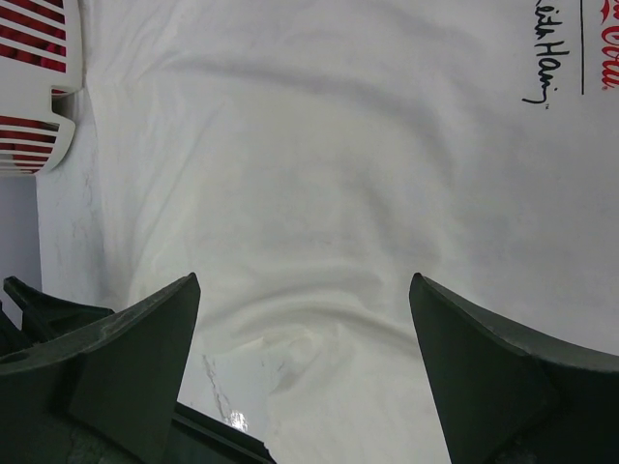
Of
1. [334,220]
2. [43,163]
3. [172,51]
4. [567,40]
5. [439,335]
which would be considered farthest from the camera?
[43,163]

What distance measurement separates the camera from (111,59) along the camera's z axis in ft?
1.64

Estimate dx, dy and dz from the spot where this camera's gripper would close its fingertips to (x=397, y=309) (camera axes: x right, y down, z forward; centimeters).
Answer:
(6.4, 3.3, 11.6)

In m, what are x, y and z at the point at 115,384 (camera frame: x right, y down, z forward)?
(-0.044, 0.035, 0.086)

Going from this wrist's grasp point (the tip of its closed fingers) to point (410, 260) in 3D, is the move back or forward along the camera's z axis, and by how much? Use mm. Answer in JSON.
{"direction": "forward", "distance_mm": 108}

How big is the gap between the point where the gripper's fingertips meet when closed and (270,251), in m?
0.19

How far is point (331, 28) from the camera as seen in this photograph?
0.937 feet

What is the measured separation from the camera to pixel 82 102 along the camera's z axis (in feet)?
1.83

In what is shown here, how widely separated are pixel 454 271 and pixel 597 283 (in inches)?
2.88

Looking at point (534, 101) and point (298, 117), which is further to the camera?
point (298, 117)

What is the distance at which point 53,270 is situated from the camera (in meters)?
0.66

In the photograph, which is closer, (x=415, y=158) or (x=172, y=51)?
(x=415, y=158)

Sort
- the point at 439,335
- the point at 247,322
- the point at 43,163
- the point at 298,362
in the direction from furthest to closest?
1. the point at 43,163
2. the point at 247,322
3. the point at 298,362
4. the point at 439,335

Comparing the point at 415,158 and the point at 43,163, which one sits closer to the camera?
the point at 415,158

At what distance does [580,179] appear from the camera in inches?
7.71

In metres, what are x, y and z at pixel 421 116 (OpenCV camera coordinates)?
(0.074, -0.076, 0.247)

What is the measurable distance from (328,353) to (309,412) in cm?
5.9

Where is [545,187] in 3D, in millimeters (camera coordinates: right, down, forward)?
(131, -25, 205)

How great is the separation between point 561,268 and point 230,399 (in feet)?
1.04

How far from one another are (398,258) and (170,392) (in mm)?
180

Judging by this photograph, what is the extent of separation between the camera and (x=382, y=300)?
0.27 metres

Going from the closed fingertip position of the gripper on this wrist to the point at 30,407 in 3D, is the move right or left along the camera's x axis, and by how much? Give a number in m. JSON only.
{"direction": "left", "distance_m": 0.043}

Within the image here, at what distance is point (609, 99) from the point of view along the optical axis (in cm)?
18.8

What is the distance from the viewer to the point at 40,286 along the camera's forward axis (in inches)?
29.48

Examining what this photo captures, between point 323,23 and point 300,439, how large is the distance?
343 mm

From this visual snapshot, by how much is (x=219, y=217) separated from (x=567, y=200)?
0.940 feet

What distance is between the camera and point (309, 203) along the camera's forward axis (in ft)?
1.00
